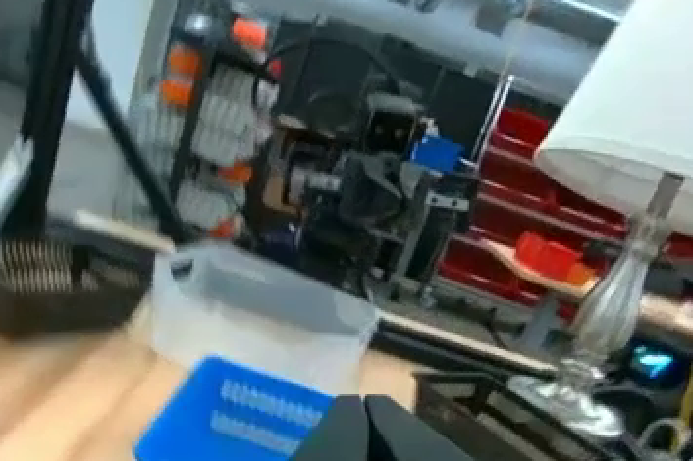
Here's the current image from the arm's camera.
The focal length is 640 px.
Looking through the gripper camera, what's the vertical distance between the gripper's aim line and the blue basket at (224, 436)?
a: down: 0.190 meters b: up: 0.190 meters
a
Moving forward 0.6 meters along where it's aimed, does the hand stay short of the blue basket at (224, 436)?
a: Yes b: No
b
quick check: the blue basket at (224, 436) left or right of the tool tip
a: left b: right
a
